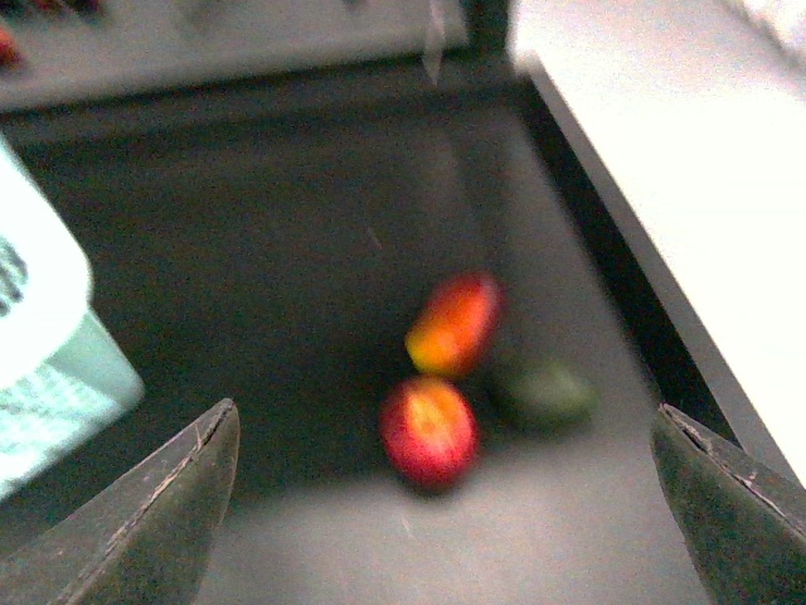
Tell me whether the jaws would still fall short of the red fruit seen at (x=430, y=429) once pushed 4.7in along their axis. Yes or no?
yes
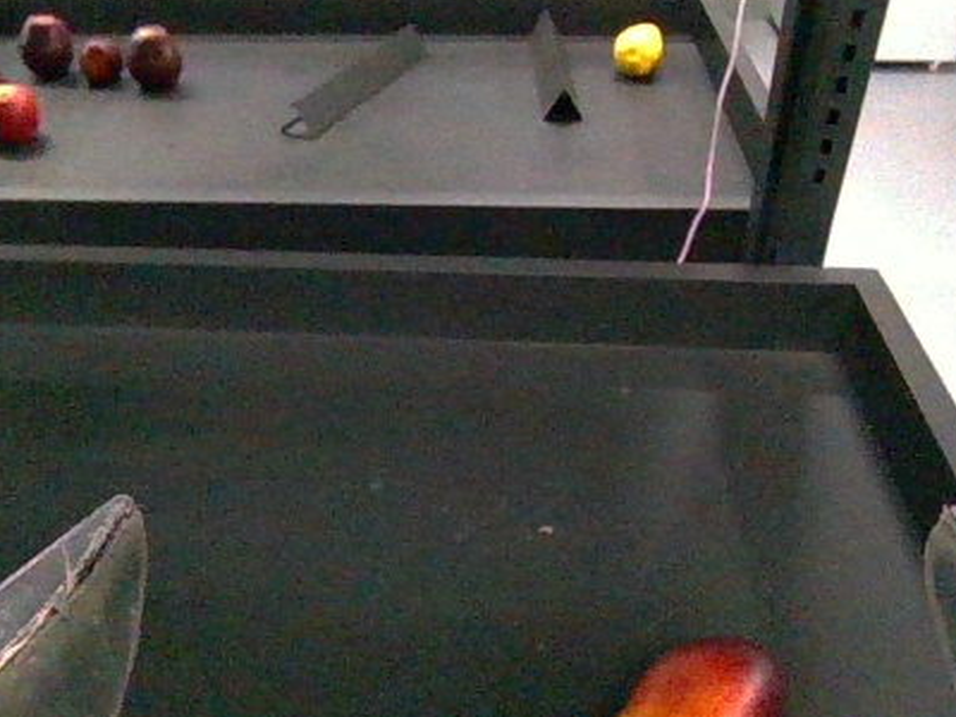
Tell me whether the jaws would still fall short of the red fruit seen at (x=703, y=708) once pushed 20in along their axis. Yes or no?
no
